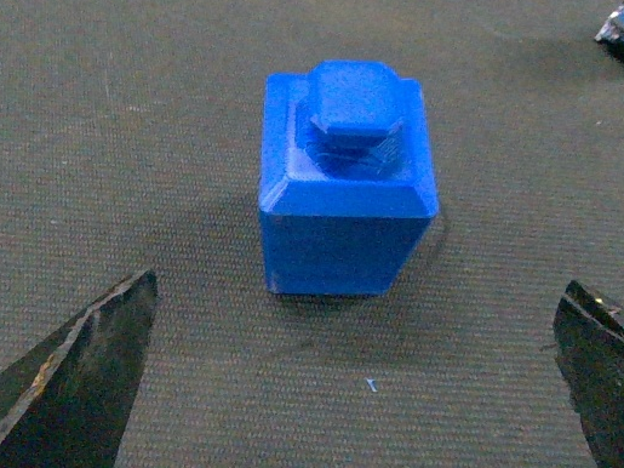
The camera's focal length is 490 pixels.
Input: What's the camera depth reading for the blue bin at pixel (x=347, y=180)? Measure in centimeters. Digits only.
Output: 12.1
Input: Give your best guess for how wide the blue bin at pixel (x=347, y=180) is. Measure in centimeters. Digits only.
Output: 4.5
